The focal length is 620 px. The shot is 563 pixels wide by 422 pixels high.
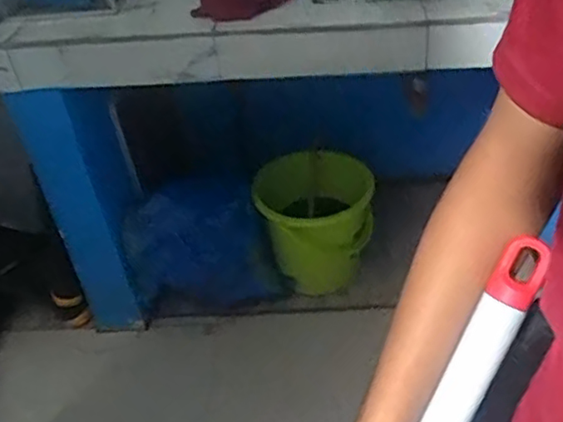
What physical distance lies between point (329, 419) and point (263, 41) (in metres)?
0.883

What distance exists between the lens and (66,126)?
1.395 metres

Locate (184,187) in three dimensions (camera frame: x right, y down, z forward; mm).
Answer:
(-255, -62, 1637)

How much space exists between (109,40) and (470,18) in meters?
0.718

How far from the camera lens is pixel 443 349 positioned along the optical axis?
1.346ft

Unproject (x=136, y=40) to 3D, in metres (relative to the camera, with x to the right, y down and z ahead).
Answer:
(-0.298, -0.352, 1.290)

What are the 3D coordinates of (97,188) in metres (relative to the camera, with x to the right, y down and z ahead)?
(-0.443, -0.055, 1.518)

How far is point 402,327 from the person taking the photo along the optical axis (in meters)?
0.418

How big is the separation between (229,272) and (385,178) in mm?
509

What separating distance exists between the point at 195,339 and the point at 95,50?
2.768ft

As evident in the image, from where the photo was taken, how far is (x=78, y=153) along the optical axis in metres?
1.451

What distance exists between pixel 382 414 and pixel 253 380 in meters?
1.266

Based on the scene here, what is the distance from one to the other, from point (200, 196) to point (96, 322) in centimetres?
47.6

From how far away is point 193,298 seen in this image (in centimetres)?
167.9

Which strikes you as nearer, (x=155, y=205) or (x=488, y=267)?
(x=488, y=267)

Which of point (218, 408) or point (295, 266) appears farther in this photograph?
point (295, 266)

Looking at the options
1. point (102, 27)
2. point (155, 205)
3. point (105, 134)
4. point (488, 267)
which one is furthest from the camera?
point (155, 205)

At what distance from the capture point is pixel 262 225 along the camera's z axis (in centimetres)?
175.8

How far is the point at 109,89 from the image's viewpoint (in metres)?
1.327

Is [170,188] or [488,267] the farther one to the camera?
[170,188]

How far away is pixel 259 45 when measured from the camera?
1.186m

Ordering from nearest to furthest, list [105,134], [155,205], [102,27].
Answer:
1. [102,27]
2. [105,134]
3. [155,205]

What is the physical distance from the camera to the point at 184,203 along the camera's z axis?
164.3cm
